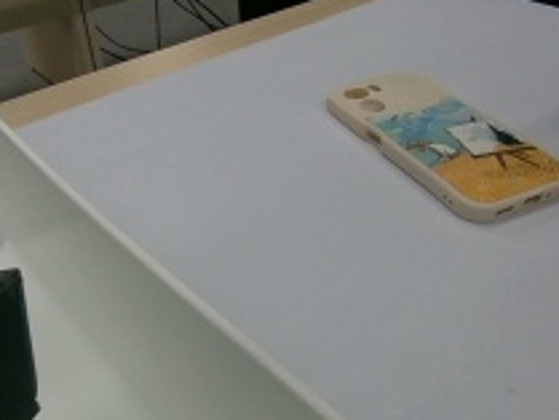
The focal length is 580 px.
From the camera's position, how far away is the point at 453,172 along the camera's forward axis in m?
0.340

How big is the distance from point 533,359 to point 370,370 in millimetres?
71

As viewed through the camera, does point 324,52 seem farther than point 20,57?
No

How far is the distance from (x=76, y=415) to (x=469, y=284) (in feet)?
0.622

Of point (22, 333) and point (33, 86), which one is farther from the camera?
point (33, 86)

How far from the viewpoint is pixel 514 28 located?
559mm

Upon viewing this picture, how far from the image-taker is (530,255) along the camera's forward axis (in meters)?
0.302

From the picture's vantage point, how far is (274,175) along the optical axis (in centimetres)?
36.5

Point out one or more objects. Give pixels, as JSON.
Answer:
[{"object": "white bin", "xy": [102, 327]}]

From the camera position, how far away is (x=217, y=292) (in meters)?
0.281

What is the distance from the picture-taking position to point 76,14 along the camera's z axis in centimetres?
167.2

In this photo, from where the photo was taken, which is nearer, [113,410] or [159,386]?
[159,386]

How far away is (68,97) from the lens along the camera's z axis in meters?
0.502

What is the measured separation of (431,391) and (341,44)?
37.4 cm

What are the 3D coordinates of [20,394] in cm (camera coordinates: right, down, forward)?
(-3.7, 2.7, 8.1)

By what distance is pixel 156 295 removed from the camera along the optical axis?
0.159m

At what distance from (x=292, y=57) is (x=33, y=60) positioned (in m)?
1.878

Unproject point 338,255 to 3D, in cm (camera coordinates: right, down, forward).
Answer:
(3.1, 2.4, 30.3)
